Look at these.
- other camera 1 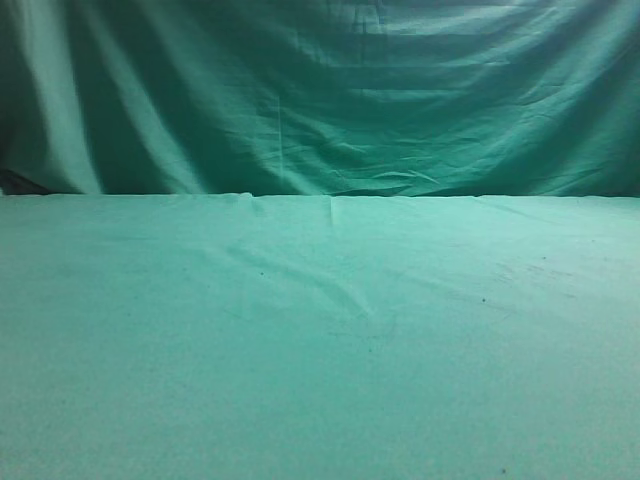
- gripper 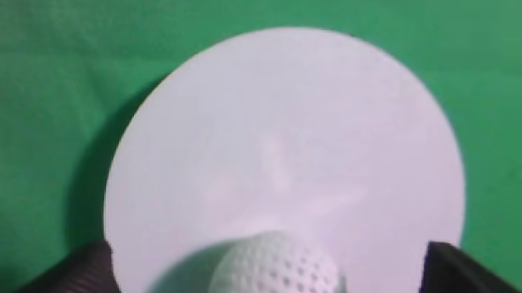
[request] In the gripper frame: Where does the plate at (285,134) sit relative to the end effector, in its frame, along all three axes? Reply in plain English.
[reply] Shift 0.5 cm right, 2.4 cm up and 4.5 cm forward.
